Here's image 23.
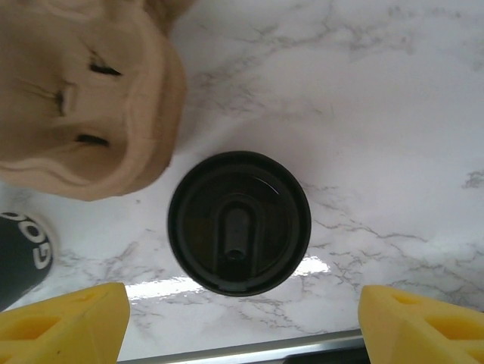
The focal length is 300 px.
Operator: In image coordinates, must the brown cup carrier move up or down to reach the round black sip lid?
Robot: down
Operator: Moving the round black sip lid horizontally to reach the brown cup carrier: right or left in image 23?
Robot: left
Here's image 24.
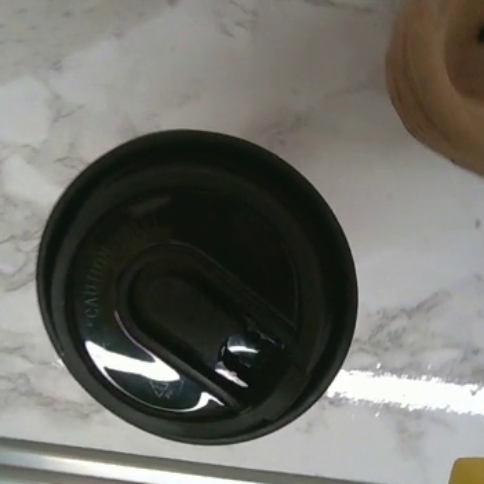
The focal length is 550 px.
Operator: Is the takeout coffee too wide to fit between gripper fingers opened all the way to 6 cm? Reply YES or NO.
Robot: YES
